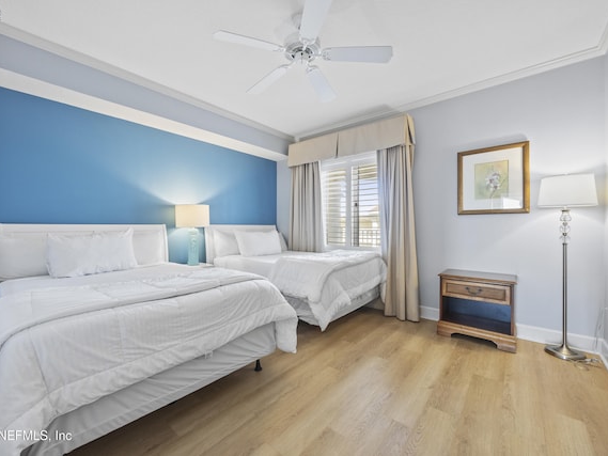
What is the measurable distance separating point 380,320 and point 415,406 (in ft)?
4.94

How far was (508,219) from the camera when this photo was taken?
2.71 metres

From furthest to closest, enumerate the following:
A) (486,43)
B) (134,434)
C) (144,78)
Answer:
(144,78) → (486,43) → (134,434)

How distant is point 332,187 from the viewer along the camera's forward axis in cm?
410

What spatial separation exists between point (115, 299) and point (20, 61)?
84.6 inches

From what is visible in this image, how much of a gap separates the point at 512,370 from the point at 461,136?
224cm

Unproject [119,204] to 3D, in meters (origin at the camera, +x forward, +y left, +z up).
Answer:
(2.89, 2.00, 0.25)

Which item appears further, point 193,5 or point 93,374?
point 193,5

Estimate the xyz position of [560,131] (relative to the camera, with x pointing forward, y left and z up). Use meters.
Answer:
(2.48, -2.26, 0.85)

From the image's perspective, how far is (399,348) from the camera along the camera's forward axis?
2.46m

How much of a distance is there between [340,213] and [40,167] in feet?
10.9

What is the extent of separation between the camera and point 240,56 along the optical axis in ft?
7.61

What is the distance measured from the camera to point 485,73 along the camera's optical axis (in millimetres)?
2652

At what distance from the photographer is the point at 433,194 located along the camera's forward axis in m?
3.17

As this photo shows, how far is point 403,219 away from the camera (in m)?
3.20

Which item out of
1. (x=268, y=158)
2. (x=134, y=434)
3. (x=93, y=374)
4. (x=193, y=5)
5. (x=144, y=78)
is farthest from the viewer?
(x=268, y=158)

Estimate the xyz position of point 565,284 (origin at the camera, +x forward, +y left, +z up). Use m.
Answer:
(2.28, -2.12, -0.46)

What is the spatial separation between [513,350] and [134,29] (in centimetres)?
397

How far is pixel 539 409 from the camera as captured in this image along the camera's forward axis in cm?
165

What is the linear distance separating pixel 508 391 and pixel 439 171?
216cm

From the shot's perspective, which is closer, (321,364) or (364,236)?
(321,364)

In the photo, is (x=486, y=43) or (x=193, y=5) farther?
(x=486, y=43)

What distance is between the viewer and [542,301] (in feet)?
8.42
